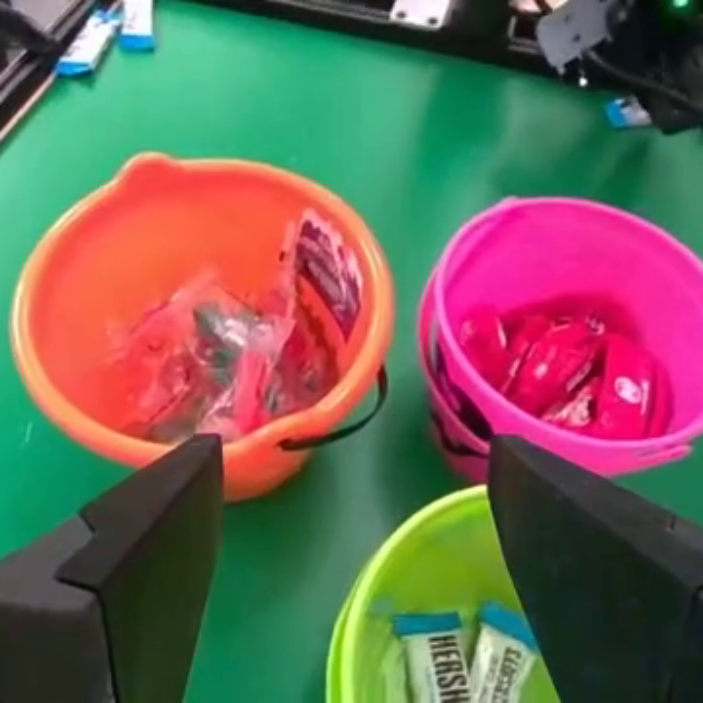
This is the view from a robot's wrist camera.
Which of the orange bucket at (x=182, y=217) and the green bucket at (x=434, y=569) is the more distant one from the gripper's fingertips?
=> The orange bucket
Given the fingertips' 20 inches straight-line range, does the pink bucket at (x=539, y=250) lie out of range? Return a boolean.
=> False
